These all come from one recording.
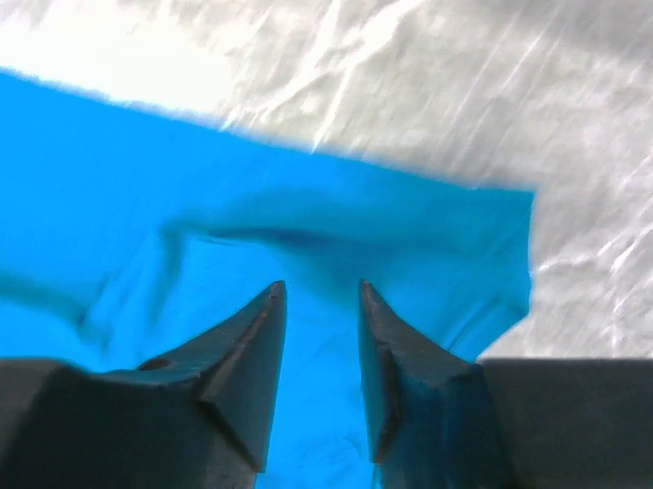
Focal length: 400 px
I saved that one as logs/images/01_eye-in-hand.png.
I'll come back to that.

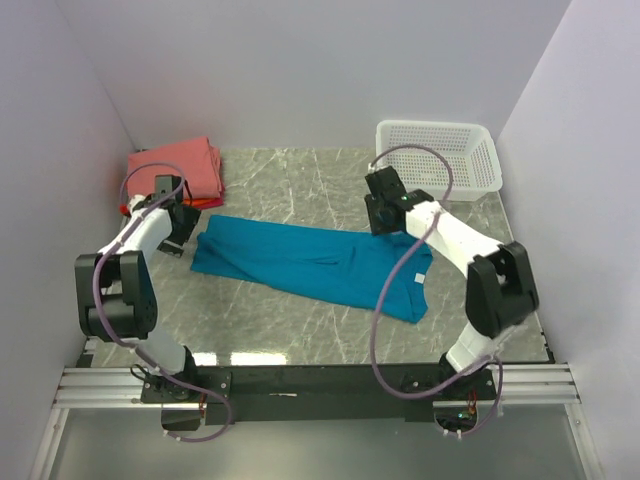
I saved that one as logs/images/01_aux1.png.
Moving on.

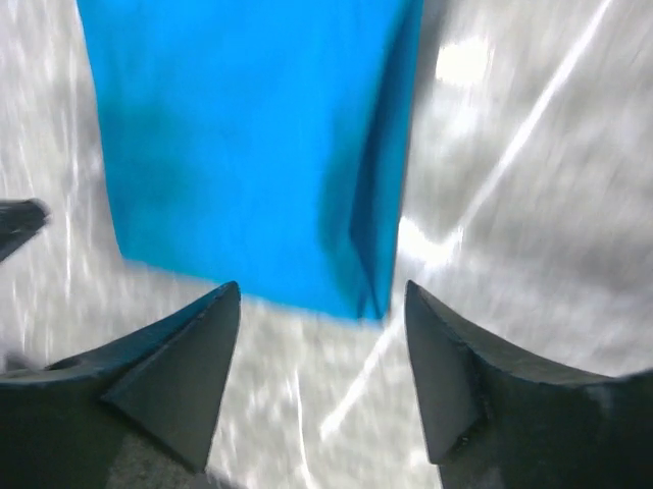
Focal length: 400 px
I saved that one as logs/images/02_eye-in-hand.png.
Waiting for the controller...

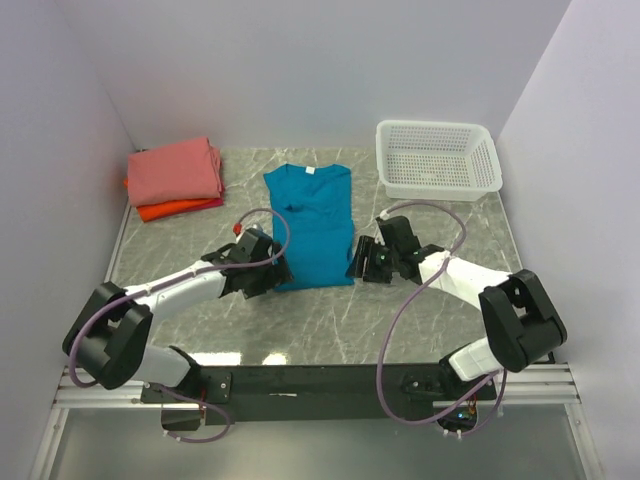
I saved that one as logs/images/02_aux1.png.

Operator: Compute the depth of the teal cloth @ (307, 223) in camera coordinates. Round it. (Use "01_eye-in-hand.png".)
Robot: 0.24 m
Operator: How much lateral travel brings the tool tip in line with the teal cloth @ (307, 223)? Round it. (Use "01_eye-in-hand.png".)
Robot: 0.01 m to the left
